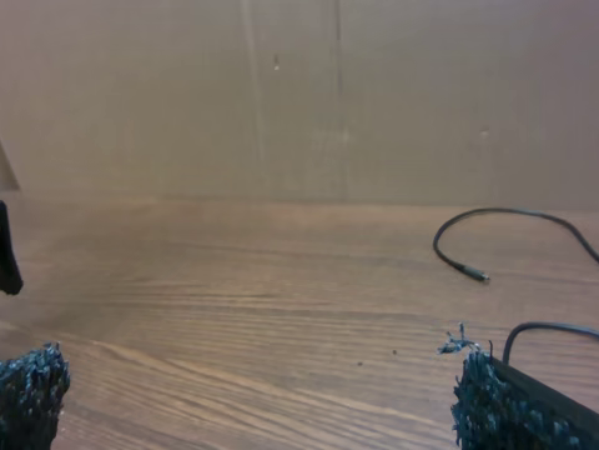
Camera-to-surface at (347, 63) range? Round it. Write numbers in words.
Answer:
Fifty-eight centimetres.
farther from camera: the surface at (558, 68) or the surface at (206, 211)?
Answer:
The surface at (206, 211).
Tell me which of the surface at (569, 360) and the surface at (74, 58) sits nearer to the lens.
Answer:
The surface at (569, 360).
quick check: the surface at (162, 340) or the surface at (180, 53) closer to cam?
Answer:
The surface at (162, 340).
